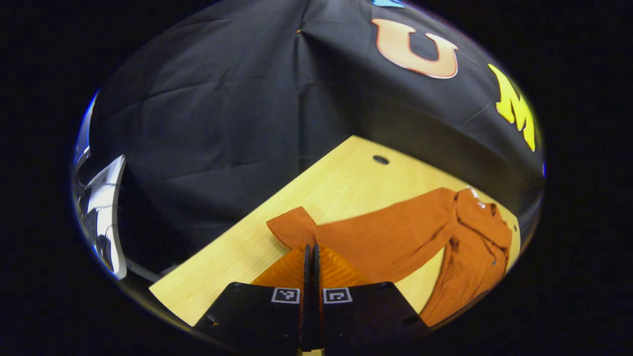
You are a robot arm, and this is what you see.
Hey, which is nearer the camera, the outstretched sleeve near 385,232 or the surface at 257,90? outstretched sleeve near 385,232
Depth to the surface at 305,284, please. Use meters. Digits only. 0.077
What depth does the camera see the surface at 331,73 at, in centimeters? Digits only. 42.3
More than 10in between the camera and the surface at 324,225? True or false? false
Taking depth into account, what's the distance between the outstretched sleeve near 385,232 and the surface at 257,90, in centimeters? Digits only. 56.0
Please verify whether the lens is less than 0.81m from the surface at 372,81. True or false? true
